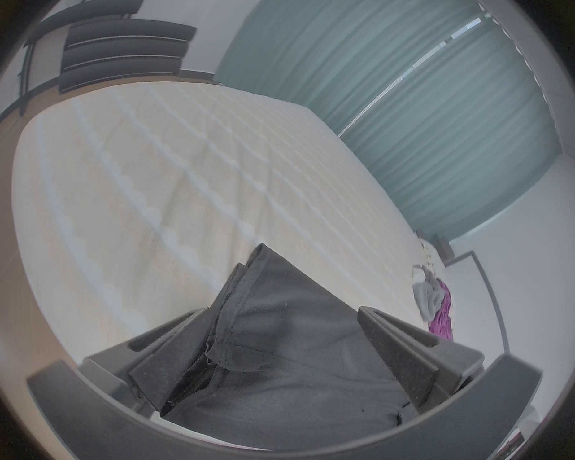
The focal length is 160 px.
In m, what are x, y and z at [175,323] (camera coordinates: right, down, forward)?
(-0.055, 0.046, 0.062)

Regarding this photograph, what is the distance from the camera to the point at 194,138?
8.66 inches

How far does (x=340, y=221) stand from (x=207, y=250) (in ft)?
0.998

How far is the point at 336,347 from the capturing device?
182mm

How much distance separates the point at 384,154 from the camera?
1.283 m

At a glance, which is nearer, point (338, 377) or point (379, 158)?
point (338, 377)

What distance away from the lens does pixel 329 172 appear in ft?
1.621

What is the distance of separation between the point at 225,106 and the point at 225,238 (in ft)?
1.234

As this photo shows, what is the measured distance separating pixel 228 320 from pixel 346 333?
17.7 cm

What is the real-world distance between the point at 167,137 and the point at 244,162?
13.2cm

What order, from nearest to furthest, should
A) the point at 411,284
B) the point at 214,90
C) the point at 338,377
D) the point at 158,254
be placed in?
the point at 158,254 → the point at 338,377 → the point at 214,90 → the point at 411,284

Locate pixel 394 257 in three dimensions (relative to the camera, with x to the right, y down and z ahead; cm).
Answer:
(38.3, 9.9, 50.9)

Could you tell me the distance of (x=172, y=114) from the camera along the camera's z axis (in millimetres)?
216

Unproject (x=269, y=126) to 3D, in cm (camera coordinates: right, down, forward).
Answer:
(-5.2, -30.0, 41.6)

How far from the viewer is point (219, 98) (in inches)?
13.49

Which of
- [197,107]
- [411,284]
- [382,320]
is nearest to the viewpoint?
[382,320]

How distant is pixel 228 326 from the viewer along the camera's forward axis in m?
0.124

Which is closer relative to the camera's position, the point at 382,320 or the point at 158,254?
the point at 382,320

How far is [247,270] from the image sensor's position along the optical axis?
0.553 feet

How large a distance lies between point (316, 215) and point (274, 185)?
0.332 feet

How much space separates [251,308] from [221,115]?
15.49 inches

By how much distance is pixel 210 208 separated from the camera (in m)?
0.182

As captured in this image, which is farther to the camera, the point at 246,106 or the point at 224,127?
the point at 246,106
